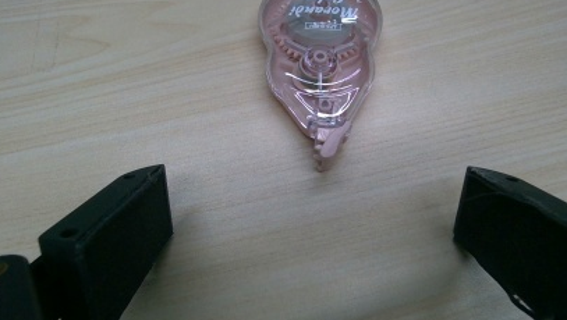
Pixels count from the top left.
How far away does the dispenser at (322, 64) sit from the point where this was shot?
A) 195 millimeters B) 114 millimeters

B)

From the camera, how far is point (308, 302)?
A) 20 millimeters B) 42 millimeters C) 89 millimeters

C)

distance from point (291, 208) to the dispenser at (322, 64)?
A) 77 millimeters B) 55 millimeters C) 28 millimeters D) 39 millimeters

B)

Please determine how far apart point (45, 240) and point (329, 132) are.
A) 80 millimeters B) 37 millimeters

A)

Is point (252, 246) or point (45, 240) the nearer one?
A) point (45, 240) B) point (252, 246)

A)

